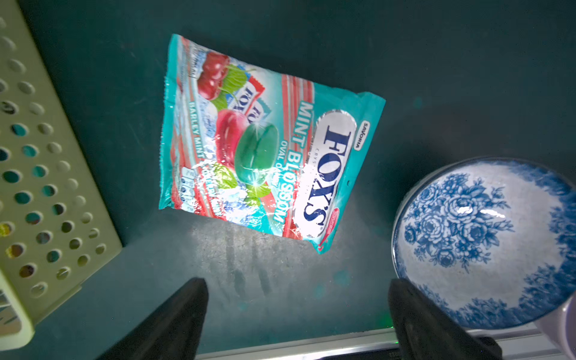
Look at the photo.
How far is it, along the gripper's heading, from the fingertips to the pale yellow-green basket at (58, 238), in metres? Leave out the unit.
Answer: 0.055
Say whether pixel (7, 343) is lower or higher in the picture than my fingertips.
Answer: lower
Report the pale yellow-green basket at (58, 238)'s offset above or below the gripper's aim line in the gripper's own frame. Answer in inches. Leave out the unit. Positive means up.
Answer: -0.9
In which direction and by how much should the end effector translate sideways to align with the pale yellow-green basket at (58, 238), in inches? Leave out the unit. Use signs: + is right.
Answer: -7.2
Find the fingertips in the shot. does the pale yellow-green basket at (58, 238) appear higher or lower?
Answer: higher
